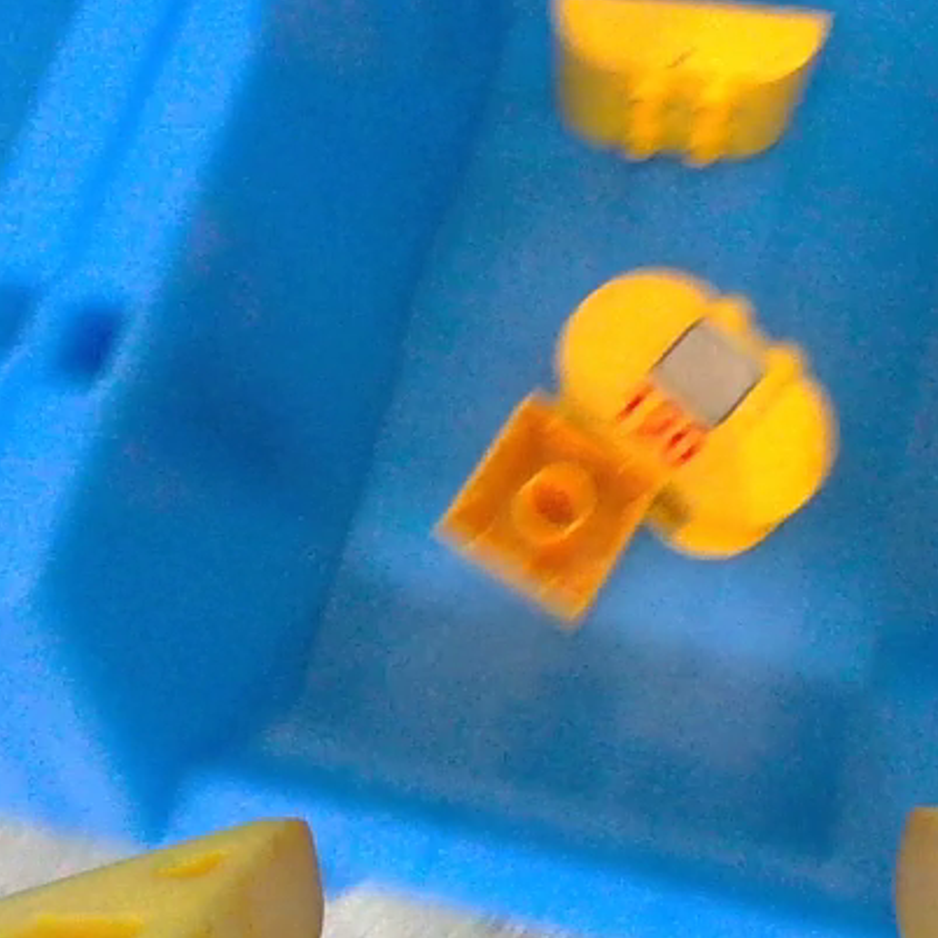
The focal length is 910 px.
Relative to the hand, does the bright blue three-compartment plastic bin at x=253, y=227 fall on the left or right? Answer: Hmm, left.
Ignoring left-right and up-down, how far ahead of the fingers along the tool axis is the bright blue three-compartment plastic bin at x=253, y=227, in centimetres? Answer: Around 6.5 centimetres forward.
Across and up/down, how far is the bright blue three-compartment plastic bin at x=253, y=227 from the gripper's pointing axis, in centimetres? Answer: You'd move 5.0 centimetres left and 5.4 centimetres up.
